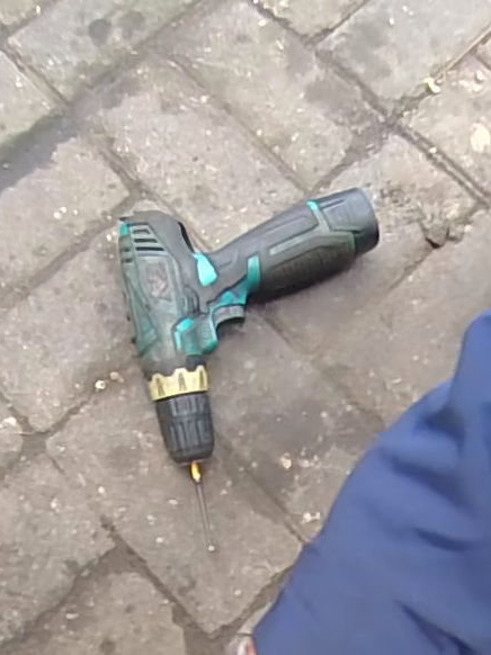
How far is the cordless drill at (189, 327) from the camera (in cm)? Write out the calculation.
Endpoints: (362, 191), (196, 482)
True size ≈ 25.1 cm
Apparent size = √((362 − 196)² + (482 − 191)²) = 335 px
Focal length ≈ 670 px
Depth = focal length × true size / apparent size = 670 × 25.1 / 335 = 50.2 cm
